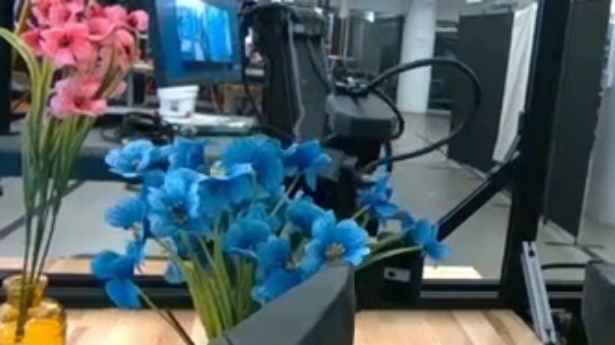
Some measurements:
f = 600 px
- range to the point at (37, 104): 49cm
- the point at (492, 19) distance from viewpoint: 463cm
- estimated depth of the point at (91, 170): 111cm
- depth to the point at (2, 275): 84cm
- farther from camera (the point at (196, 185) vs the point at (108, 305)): the point at (108, 305)
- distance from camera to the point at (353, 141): 52cm
